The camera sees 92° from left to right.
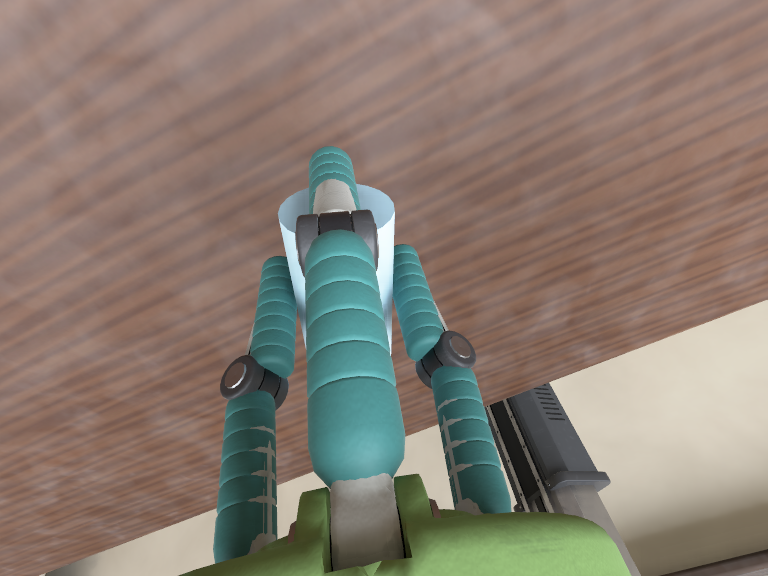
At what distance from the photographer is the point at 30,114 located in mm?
204

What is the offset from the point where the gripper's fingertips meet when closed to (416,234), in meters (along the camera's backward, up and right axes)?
(-0.155, 0.029, 0.041)

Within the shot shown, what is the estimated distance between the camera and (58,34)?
0.604 ft

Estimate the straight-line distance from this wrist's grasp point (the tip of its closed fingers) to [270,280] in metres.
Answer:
0.027

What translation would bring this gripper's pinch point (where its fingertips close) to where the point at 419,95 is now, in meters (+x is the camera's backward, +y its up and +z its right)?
(-0.091, 0.104, 0.037)

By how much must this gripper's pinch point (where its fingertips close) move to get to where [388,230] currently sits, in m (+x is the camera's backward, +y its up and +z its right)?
(0.020, 0.005, 0.017)

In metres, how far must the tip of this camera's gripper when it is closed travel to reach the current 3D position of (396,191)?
0.144

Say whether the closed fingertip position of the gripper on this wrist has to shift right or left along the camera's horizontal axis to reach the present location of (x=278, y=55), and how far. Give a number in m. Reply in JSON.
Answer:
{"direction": "left", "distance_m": 0.042}

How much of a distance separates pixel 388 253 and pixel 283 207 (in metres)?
0.036

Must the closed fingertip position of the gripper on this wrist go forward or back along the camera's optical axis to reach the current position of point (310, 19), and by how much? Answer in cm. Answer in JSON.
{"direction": "forward", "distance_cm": 6.1}

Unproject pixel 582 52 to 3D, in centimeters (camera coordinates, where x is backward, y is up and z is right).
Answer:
(-21.9, 13.9, 11.7)

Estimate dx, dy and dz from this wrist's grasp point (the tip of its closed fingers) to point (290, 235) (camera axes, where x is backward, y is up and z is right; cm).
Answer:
(2.5, 0.3, -1.1)

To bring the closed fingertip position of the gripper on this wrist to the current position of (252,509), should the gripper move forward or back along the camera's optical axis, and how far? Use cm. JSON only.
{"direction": "back", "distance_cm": 4.6}

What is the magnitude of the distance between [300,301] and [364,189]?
1.72 inches

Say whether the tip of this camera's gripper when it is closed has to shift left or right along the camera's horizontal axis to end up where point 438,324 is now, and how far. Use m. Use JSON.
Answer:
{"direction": "right", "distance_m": 0.033}

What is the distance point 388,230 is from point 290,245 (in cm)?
2.9

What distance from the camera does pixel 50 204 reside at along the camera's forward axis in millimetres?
237

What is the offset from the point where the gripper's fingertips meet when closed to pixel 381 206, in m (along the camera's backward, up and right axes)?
(0.015, 0.014, 0.015)

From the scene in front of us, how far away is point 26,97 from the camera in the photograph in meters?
0.199

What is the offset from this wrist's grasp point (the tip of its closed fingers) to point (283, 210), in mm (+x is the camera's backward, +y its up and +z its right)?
(17, 12, -16)
